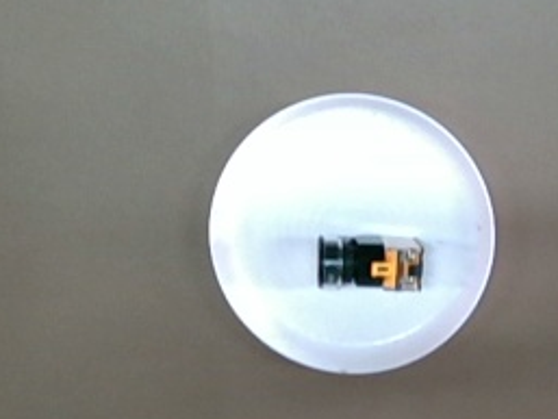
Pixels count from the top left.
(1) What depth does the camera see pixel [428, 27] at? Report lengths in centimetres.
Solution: 53.6cm or so.
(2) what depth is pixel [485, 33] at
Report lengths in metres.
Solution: Somewhere near 0.532m.
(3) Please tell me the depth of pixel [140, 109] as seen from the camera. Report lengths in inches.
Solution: Its depth is about 22.6in.
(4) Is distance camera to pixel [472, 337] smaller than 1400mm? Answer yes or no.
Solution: yes
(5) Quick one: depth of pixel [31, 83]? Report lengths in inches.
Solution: It's about 22.9in away.
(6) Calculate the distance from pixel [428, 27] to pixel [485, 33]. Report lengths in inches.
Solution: Somewhere around 1.4in.
